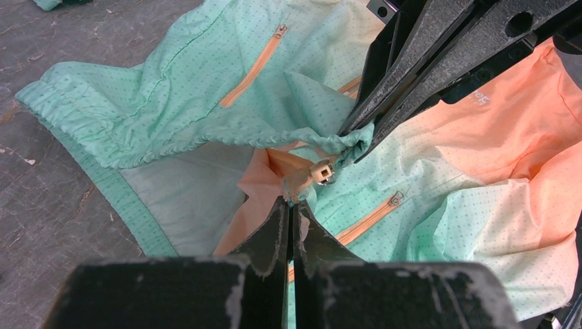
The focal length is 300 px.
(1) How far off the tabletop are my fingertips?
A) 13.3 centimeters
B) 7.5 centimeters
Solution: A
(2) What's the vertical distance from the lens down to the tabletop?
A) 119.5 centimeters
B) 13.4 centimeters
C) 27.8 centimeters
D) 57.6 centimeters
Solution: C
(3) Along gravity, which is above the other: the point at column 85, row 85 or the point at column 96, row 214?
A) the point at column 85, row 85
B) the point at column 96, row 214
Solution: A
